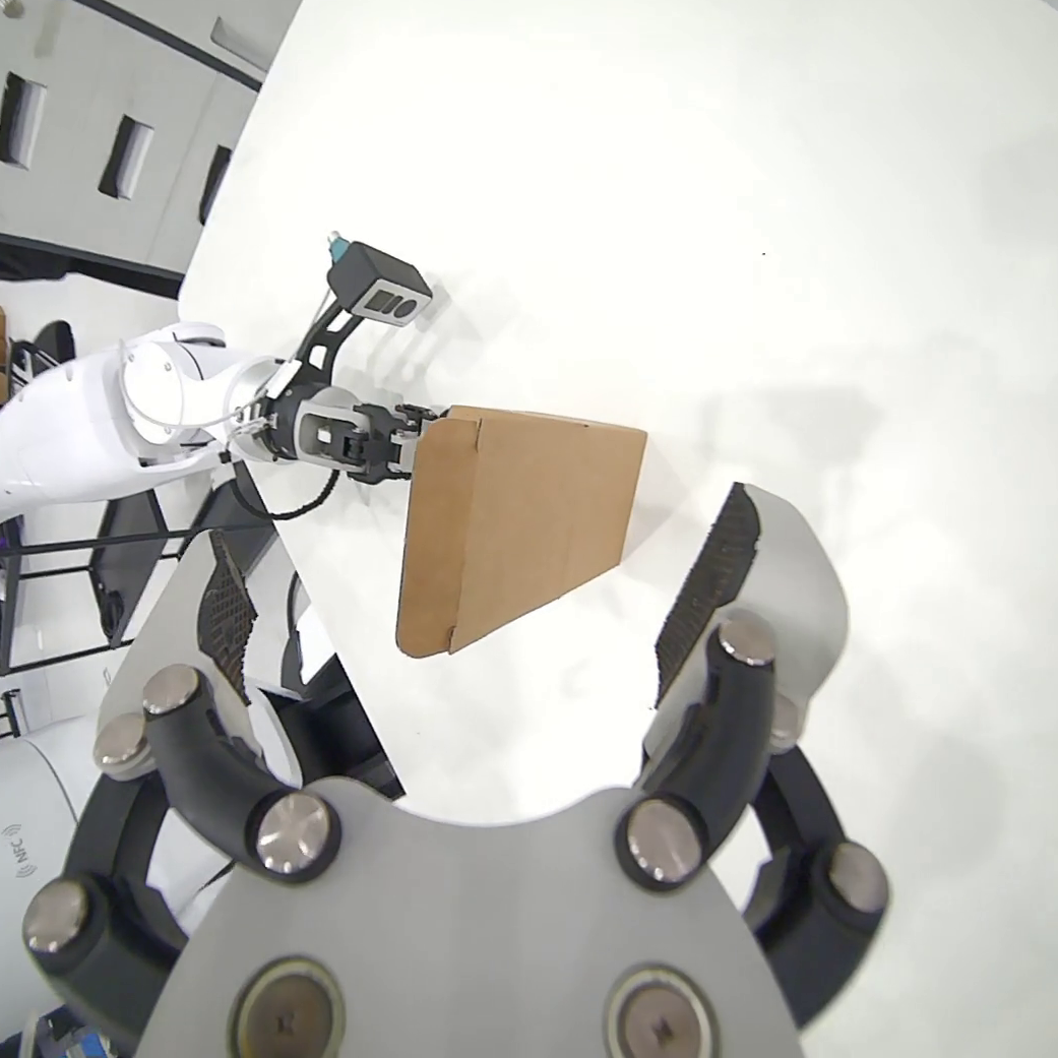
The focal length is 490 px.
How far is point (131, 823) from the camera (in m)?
0.069
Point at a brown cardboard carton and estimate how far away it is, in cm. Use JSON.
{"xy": [520, 504], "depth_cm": 17.9}
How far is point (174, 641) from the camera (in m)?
0.085
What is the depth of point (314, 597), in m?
0.477
